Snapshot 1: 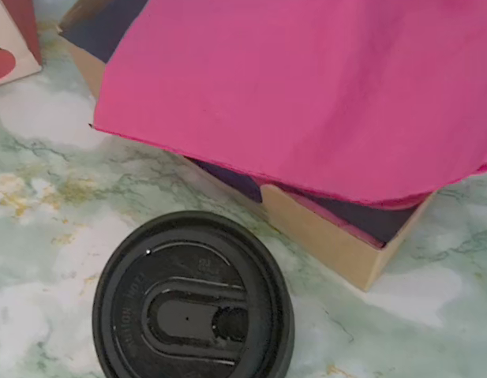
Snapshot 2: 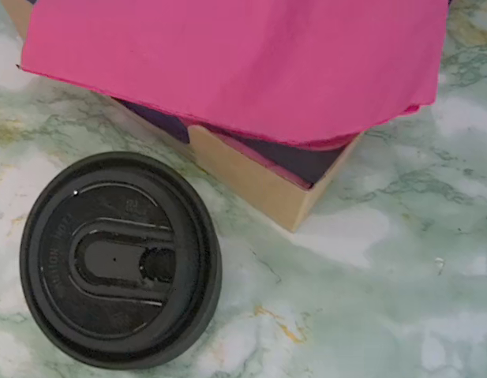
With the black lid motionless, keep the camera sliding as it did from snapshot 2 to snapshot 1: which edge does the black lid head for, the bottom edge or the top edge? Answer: the bottom edge
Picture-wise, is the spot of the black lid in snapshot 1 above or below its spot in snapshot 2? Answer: below
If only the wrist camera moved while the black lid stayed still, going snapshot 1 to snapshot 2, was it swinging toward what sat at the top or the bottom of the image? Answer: the bottom
